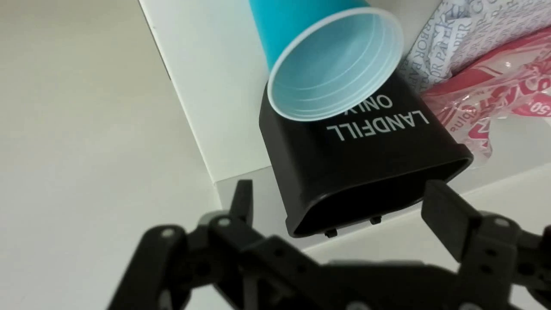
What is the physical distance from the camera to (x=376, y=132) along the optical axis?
0.978 ft

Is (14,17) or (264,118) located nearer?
(264,118)

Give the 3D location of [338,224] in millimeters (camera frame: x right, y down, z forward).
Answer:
(69, 79, 360)

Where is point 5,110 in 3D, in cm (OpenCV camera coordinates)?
(-52.9, -8.9, 61.4)

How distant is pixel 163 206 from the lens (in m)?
0.55

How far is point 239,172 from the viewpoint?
53.0 cm

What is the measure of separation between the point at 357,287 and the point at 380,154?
0.709 ft

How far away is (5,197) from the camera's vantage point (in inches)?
21.59

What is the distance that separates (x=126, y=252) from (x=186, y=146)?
20.6 cm

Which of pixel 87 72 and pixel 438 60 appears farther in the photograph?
pixel 87 72

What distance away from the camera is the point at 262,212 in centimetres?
52.9

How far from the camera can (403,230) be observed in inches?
22.40

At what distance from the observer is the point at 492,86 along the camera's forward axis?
366 mm

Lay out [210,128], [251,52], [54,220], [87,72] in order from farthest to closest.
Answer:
[87,72] > [54,220] > [210,128] > [251,52]

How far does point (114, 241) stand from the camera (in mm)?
522

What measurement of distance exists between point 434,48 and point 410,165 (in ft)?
0.55

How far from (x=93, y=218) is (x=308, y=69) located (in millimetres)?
472

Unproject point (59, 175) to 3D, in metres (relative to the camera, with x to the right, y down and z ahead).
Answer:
(-0.392, 0.034, 0.569)

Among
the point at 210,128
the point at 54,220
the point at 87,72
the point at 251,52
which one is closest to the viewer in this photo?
the point at 251,52

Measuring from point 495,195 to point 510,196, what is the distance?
2.9 cm

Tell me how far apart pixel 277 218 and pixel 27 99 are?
54.6cm

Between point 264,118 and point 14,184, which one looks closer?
point 264,118

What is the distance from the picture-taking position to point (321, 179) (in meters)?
0.27
